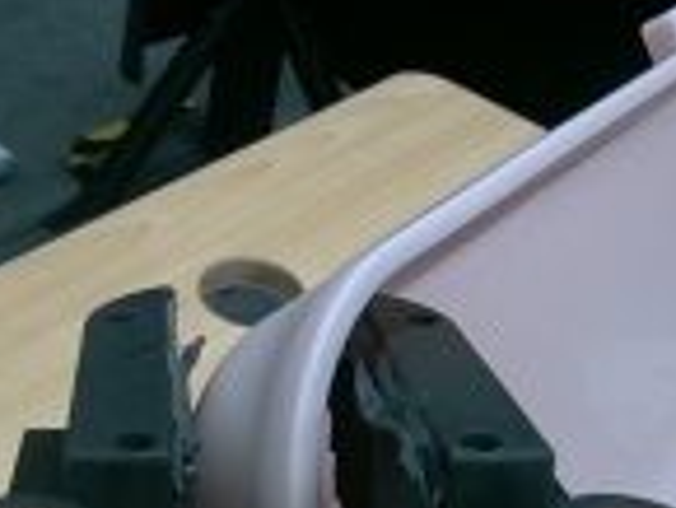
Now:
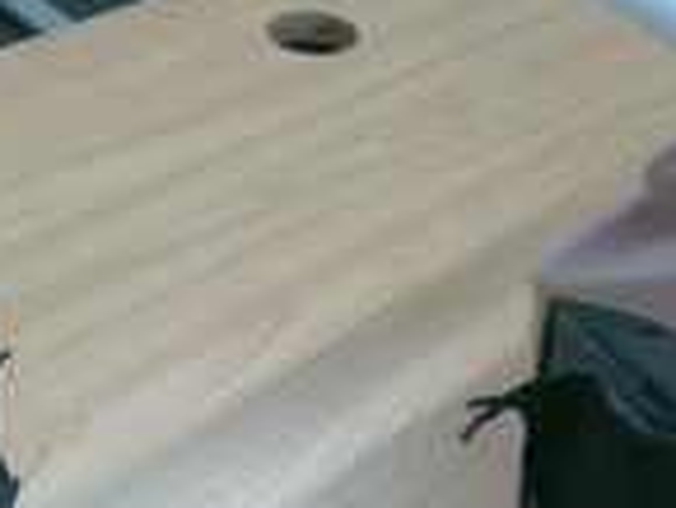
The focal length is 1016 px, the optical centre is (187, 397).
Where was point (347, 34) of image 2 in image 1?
[290, 292]
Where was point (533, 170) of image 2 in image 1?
hidden
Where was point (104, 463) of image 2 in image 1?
out of view
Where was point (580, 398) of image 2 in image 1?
on the gripper
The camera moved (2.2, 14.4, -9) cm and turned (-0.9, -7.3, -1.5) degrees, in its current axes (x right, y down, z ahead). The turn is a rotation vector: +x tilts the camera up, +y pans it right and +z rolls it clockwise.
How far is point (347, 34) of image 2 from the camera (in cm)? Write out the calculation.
Same point in image 1: (290, 292)
Lens distortion: small
Without the rotation = (290, 292) rotated by (0.9, 7.3, 1.5) degrees = (427, 278)
Disparity in y = 278 - 34 = 244 px
Pixels from centre = 278 - 397 = -119 px
Depth = (focal length × move down - pixels from centre × move ahead) / disparity = (1016 × 14.4 - (-119) × (-9)) / 244 = (14630.4 - 1071) / 244 = 13559.4 / 244 = 55.6 cm
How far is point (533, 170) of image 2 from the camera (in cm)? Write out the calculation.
Same point in image 1: hidden, so can't triangulate
Estimated depth ≈ 46.5 cm
